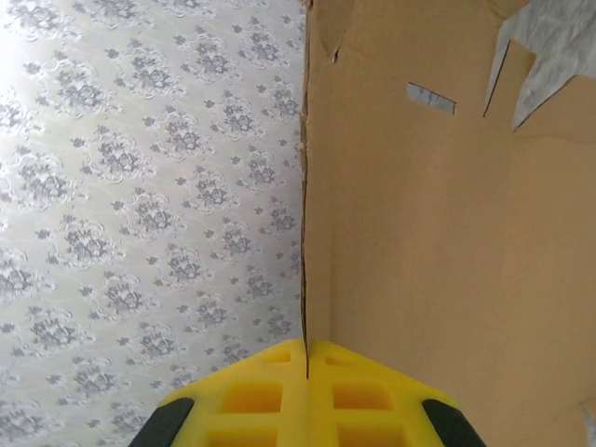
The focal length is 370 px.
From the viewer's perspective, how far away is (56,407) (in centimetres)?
46.3

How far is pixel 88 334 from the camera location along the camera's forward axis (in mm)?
472

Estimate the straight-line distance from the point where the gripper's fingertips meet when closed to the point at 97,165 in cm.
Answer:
45.3

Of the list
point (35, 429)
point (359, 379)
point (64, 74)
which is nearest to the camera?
point (359, 379)

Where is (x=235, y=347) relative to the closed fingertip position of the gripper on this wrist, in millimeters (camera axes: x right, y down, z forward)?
(-111, 166, 501)

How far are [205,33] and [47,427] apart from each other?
557 mm

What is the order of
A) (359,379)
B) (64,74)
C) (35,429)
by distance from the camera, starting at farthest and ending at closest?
1. (35,429)
2. (64,74)
3. (359,379)

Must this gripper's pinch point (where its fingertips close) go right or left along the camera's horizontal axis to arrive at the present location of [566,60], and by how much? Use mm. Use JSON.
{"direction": "right", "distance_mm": 399}

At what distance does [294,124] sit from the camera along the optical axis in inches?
23.38

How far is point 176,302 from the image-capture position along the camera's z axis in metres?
0.530

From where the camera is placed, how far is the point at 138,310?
502mm

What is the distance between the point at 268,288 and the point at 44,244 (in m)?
0.321

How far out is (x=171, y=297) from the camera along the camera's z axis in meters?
0.525

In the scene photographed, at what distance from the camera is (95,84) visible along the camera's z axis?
1.434ft

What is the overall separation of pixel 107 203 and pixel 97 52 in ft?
0.596

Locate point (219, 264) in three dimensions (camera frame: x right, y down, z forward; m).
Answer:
(-0.127, 0.062, 0.558)

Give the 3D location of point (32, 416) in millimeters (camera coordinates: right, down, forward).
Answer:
(-337, 240, 451)

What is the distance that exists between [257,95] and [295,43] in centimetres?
11.0

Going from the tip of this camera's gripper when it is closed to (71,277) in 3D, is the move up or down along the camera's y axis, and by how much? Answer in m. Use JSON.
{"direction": "down", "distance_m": 0.031}

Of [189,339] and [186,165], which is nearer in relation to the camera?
[186,165]

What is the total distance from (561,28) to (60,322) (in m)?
0.839

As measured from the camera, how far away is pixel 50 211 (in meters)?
0.431

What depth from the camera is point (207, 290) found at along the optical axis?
55.3 centimetres

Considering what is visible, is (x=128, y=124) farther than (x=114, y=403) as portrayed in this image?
No

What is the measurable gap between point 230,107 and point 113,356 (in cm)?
38.3

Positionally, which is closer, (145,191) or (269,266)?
(145,191)

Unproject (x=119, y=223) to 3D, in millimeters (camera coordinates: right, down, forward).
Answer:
(-238, 0, 474)
